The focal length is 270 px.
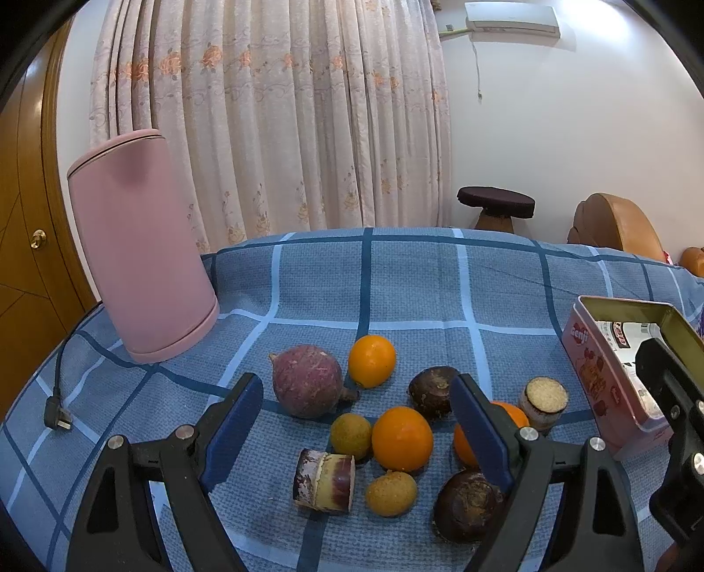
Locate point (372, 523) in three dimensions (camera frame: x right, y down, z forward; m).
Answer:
(0.010, 0.117, 0.109)

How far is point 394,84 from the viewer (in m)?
1.282

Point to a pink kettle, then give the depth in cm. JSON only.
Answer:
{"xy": [141, 247], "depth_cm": 18.6}

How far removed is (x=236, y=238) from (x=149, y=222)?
0.766m

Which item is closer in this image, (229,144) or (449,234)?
(449,234)

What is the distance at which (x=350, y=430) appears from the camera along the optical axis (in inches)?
5.61

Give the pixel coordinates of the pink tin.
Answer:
(607,383)

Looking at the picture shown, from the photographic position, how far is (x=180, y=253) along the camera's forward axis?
22.8cm

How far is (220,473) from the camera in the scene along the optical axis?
64 millimetres

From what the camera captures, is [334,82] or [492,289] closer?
[492,289]

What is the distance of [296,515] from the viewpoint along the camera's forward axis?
11.4 centimetres

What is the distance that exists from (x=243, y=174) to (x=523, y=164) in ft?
7.188

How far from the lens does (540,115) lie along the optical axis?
4.635ft

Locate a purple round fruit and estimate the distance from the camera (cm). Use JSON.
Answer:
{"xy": [306, 380], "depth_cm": 15.2}

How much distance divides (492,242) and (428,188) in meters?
1.893

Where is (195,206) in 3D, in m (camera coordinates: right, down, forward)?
(-0.522, -0.320, 0.740)

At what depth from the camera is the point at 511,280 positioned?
25.6cm

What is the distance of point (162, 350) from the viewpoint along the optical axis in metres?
0.225

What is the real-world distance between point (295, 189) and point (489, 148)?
6.147 feet

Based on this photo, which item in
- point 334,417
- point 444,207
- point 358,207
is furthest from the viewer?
point 444,207
